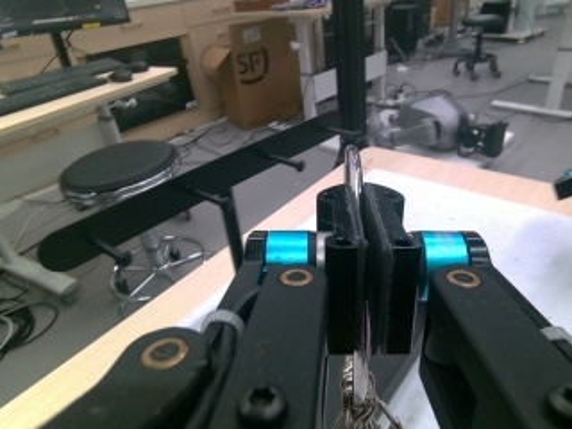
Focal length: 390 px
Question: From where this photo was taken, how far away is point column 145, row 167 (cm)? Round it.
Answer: 106

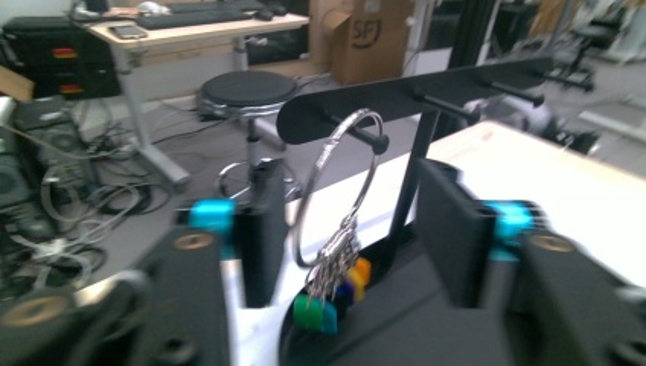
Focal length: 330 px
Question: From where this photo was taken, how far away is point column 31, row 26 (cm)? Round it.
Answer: 182

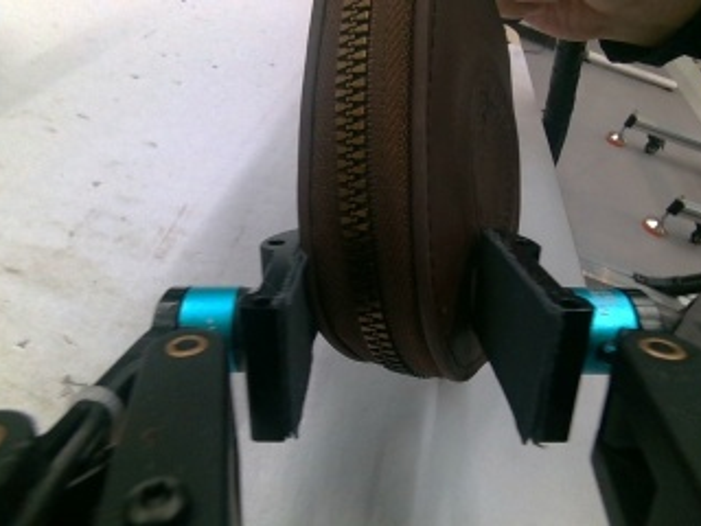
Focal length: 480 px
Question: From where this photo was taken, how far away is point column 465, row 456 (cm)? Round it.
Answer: 14

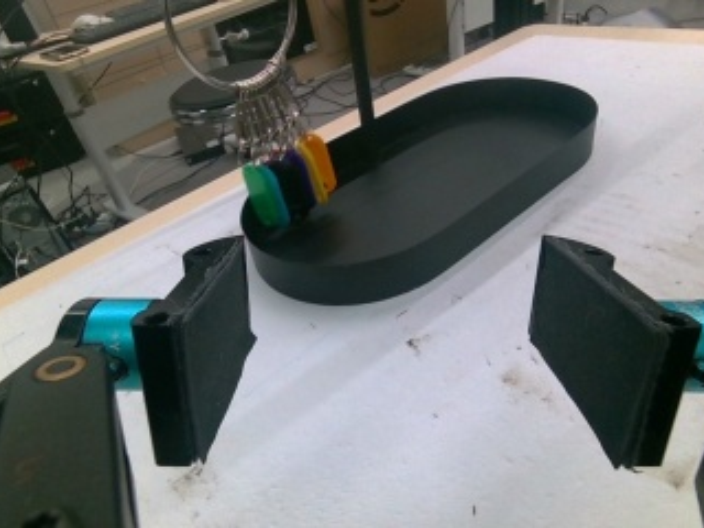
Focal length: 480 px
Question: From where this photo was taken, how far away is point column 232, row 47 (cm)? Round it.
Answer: 214

